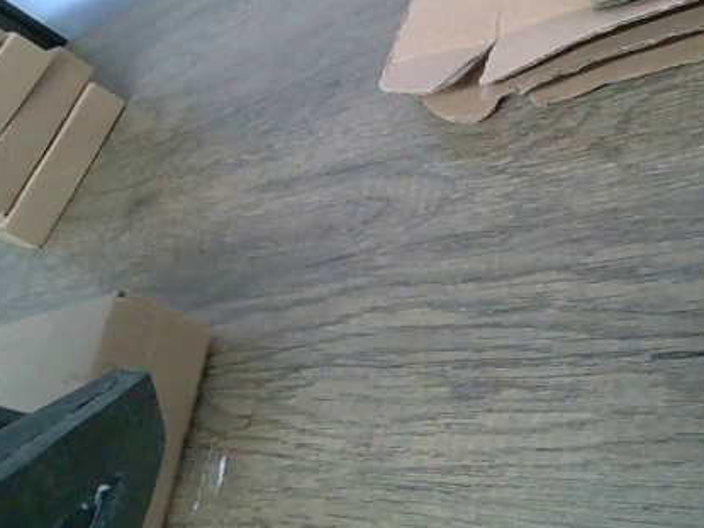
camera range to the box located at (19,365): 29.2 centimetres
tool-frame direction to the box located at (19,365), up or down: down
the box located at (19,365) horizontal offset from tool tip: 19.7 centimetres to the left
